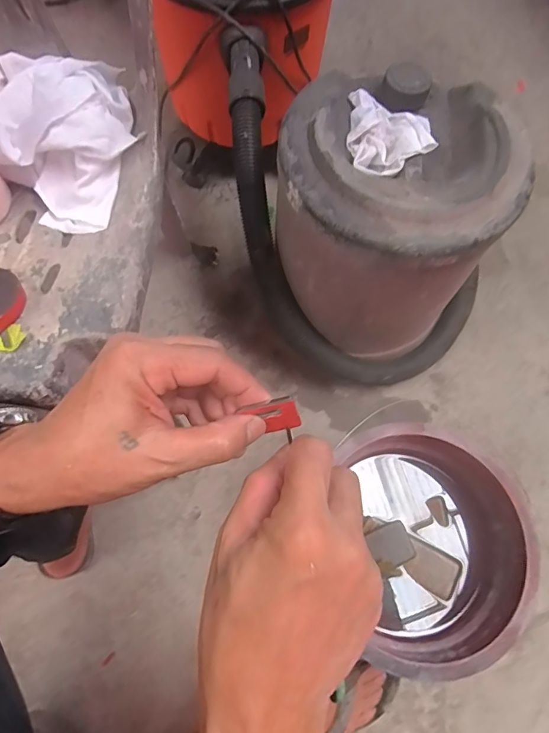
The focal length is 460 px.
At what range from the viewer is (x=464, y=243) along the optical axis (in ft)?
1.600

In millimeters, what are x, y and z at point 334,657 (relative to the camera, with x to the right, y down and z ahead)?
(27, 130, 203)

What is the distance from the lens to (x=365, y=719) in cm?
61.9

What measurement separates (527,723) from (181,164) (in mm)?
1090

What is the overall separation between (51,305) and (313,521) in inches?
13.32

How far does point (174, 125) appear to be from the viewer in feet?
3.203

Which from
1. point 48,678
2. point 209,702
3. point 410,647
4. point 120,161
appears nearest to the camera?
point 209,702

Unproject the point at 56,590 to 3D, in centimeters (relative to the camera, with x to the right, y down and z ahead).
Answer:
(-32.9, 33.7, 68.7)

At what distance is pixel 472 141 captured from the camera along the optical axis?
534 mm

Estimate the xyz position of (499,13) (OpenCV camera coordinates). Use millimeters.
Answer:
(566, -888, 1147)

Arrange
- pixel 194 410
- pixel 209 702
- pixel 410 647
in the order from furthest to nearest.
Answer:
pixel 410 647 > pixel 194 410 > pixel 209 702

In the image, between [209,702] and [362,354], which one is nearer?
[209,702]

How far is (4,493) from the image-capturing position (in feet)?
0.747

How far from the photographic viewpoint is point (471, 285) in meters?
0.831

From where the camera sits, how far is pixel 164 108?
3.110 feet

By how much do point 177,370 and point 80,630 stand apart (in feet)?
2.047

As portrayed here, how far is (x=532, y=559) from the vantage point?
525mm

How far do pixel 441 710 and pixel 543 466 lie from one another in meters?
0.408

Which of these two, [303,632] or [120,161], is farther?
[120,161]

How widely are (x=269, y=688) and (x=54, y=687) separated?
2.065 ft

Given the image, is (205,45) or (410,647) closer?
(410,647)

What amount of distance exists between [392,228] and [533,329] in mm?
512

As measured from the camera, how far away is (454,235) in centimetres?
48.6
